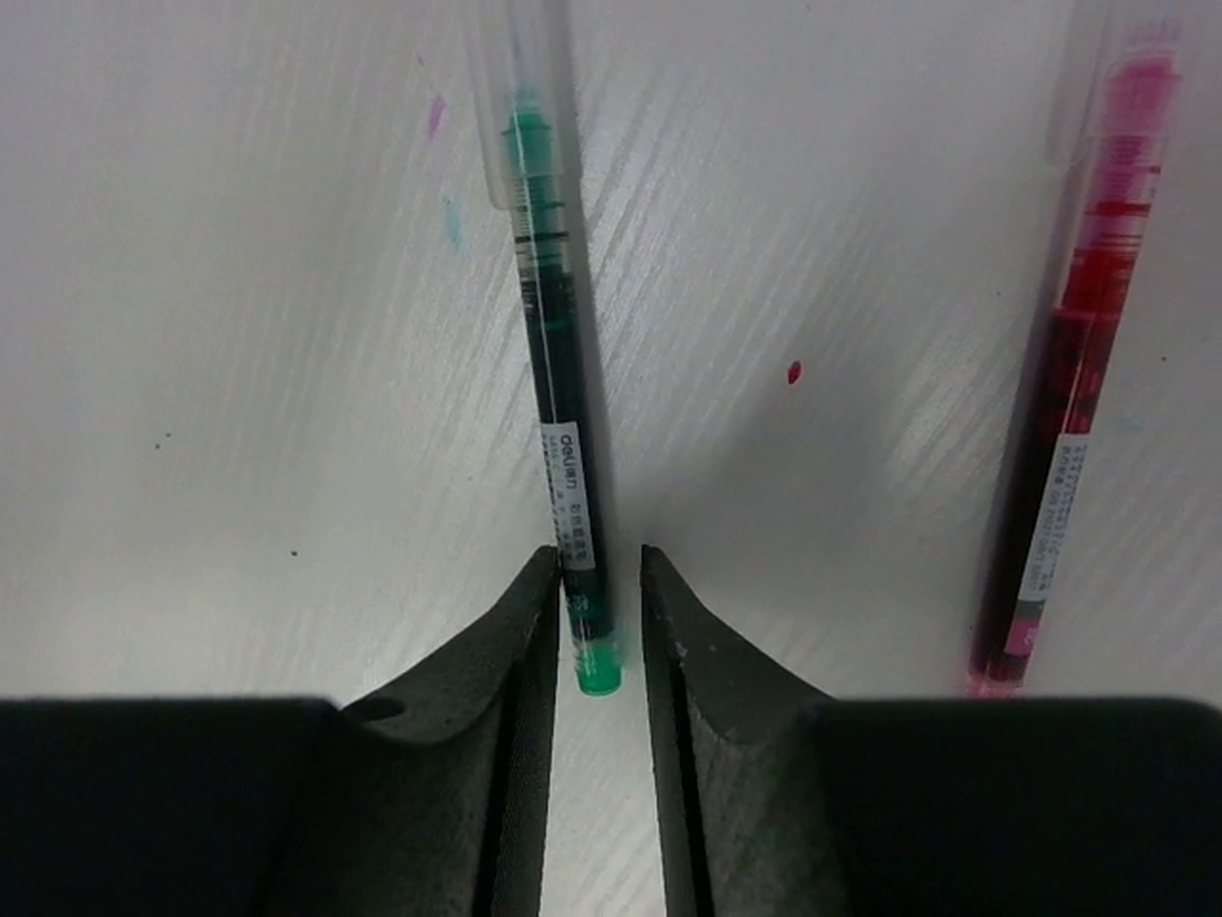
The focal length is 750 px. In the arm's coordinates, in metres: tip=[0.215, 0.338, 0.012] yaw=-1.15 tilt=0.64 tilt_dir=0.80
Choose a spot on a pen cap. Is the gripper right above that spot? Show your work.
Pen cap: pixel (516, 48)
Spot straight below the gripper: (598, 564)
Offset right in the picture ≈ -0.016 m
Offset up in the picture ≈ 0.095 m
Picture right, in the arm's axes = (cos(yaw), sin(yaw)) = (cos(-1.15), sin(-1.15)) = (0.408, -0.913)
Picture up, in the arm's axes = (-sin(yaw), cos(yaw)) = (0.913, 0.408)
Move = offset right × picture right + offset up × picture up = -0.016 × (0.408, -0.913) + 0.095 × (0.913, 0.408) = (0.080, 0.053) m
Target = tip + move = (0.215, 0.338) + (0.080, 0.053) = (0.295, 0.391) m
Length of the move = √(0.080² + 0.053²) = 0.096 m
Lined up (within 0.02 m)? 0.096 ≥ 0.02, so no
